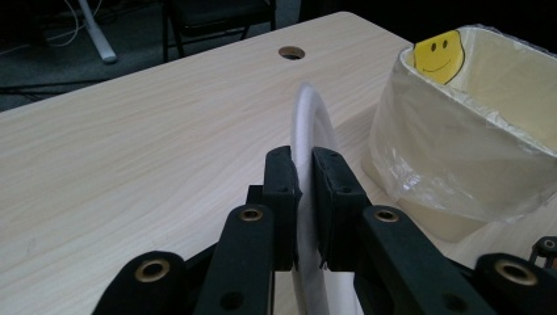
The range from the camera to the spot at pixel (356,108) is 0.435 m.
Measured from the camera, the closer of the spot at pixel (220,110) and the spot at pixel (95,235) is the spot at pixel (95,235).
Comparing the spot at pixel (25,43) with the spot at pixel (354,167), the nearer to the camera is the spot at pixel (354,167).
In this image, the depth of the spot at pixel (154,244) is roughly 0.272 m.
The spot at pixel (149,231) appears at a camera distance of 0.280 m.
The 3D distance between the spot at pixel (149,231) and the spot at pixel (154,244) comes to 0.016 m.
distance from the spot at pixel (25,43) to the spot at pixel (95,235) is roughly 1.954 m
